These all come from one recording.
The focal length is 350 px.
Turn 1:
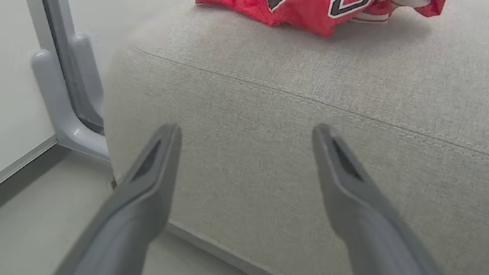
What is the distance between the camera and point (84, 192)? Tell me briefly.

I'd say 65.6 centimetres.

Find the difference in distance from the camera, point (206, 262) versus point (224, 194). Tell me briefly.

Around 18.2 centimetres deeper.

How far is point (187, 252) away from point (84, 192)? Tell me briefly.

Straight line: 23.9 centimetres.

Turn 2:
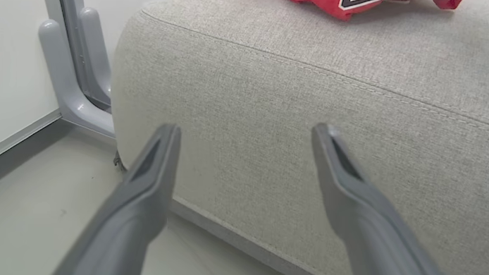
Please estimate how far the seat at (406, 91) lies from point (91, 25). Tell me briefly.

Around 57.4 centimetres, point to point.

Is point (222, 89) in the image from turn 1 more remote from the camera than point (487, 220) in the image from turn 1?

yep

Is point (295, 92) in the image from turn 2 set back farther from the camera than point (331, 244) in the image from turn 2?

nope

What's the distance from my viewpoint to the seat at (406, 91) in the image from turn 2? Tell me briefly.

That's 26.2 centimetres.

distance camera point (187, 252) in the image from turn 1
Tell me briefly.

Roughly 56.5 centimetres.

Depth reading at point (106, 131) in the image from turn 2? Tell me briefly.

Roughly 63.1 centimetres.

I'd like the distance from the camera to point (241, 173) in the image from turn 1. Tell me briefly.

It's about 34.3 centimetres away.

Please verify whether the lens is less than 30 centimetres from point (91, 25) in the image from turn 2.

nope

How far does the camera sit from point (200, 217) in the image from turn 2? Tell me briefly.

That's 45.9 centimetres.

